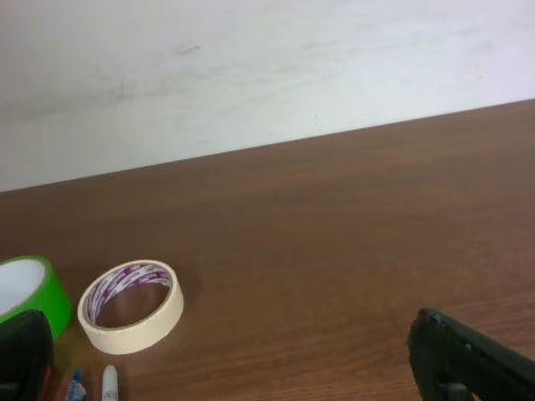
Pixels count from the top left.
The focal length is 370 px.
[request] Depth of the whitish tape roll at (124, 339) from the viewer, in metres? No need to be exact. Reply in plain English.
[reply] The range from the camera to the whitish tape roll at (124, 339) is 0.30 m.
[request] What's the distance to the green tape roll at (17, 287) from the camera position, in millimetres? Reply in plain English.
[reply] In this image, the depth of the green tape roll at (17, 287) is roughly 360 mm.
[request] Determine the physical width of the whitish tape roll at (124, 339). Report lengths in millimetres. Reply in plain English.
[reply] The real width of the whitish tape roll at (124, 339) is roughly 84 mm.
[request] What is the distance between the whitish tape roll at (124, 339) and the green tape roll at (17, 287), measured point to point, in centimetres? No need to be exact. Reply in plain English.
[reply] distance from the whitish tape roll at (124, 339) to the green tape roll at (17, 287) is roughly 14 cm
